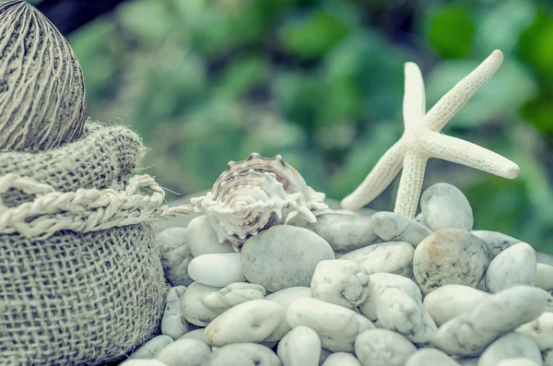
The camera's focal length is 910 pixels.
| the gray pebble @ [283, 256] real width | 24 mm |
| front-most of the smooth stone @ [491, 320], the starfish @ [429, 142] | the smooth stone |
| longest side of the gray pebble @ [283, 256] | 35 mm |
